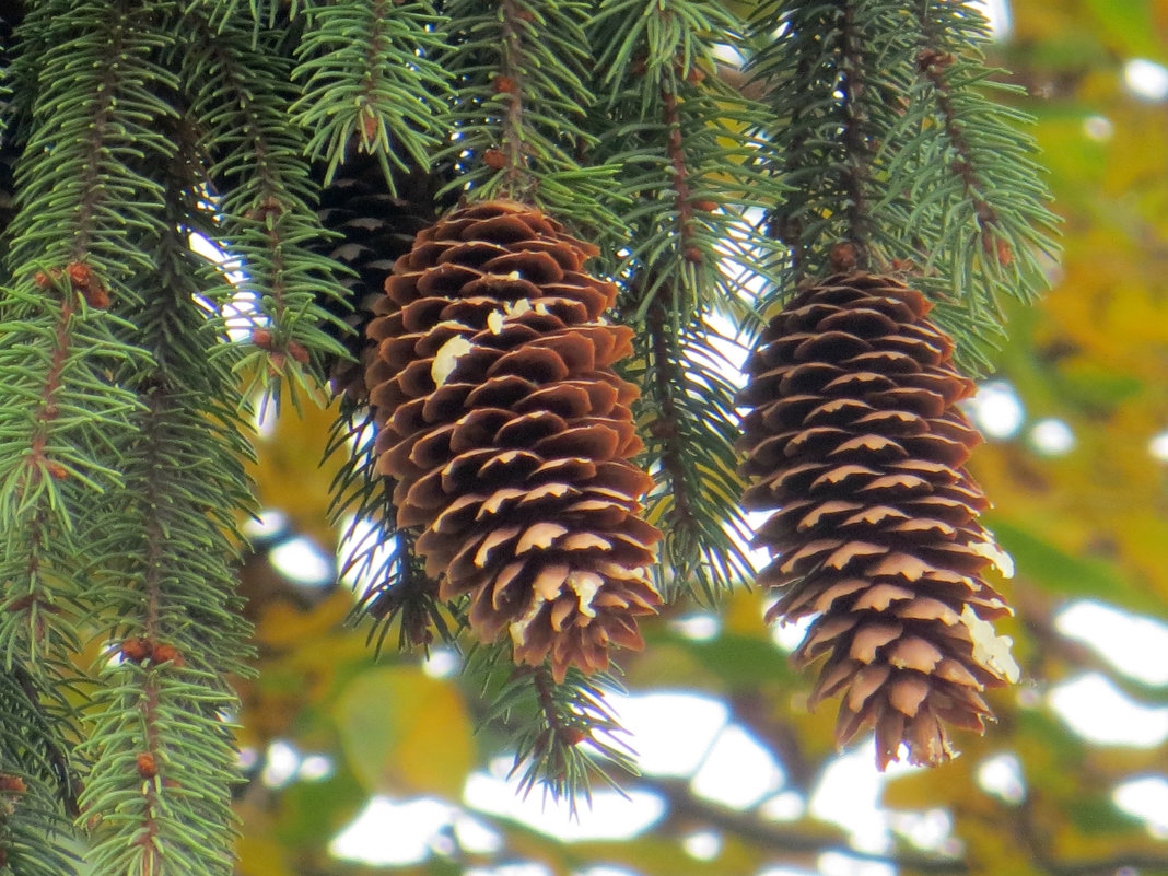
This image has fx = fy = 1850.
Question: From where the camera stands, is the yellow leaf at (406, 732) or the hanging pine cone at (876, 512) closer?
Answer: The hanging pine cone is nearer.

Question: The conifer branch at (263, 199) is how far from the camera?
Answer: Depth: 41.5 cm.

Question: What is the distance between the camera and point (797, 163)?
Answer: Approximately 46.2 cm.

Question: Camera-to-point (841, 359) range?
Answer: It's 43.3 cm away.

